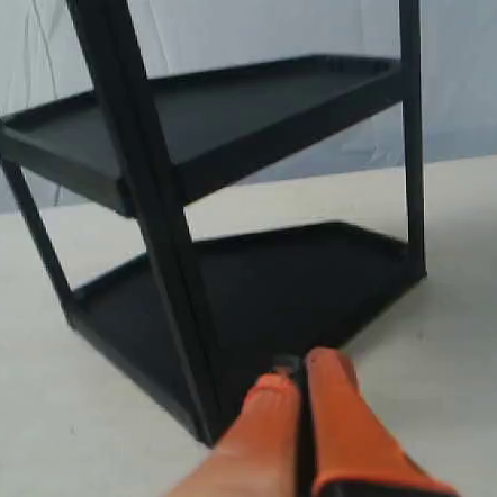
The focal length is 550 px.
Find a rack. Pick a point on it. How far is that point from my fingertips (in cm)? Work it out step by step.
Where the fingertips would meet: pixel (307, 394), depth ≈ 12.0 cm
Rack: pixel (233, 281), depth ≈ 49.3 cm
Ahead = object depth − fingertip depth = 49.3 − 12.0 = 37.3 cm
Right of the fingertips ≈ -6.8 cm
Down from the fingertips ≈ -0.1 cm
Distance = √(ahead² + right² + down²) = √(37.3² + (-6.8)² + (-0.1)²) = 37.9 cm
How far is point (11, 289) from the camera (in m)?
0.555
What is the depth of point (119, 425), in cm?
37.6
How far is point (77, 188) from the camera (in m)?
0.302
